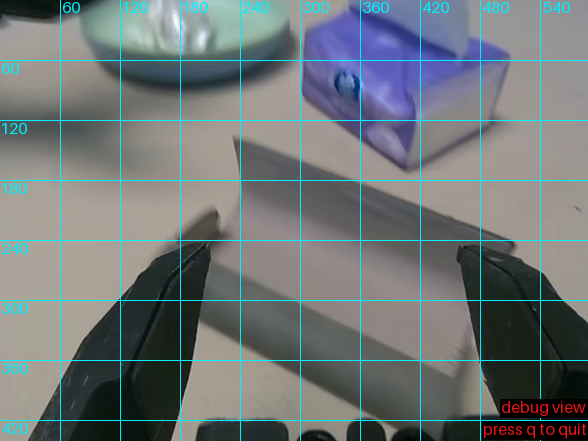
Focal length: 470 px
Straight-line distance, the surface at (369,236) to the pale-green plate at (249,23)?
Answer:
approx. 0.303 metres
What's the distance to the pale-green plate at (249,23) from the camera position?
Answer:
approx. 0.461 metres
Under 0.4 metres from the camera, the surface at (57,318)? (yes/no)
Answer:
yes
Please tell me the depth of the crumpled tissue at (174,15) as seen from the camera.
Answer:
approx. 0.394 metres
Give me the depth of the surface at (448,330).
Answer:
approx. 0.236 metres
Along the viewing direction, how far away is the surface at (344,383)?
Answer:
approx. 0.203 metres
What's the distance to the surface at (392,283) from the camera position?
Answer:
approx. 0.255 metres
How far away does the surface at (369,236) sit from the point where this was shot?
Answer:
approx. 0.253 metres
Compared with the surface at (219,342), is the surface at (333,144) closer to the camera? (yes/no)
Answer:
no
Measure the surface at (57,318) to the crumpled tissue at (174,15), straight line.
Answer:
approx. 0.277 metres
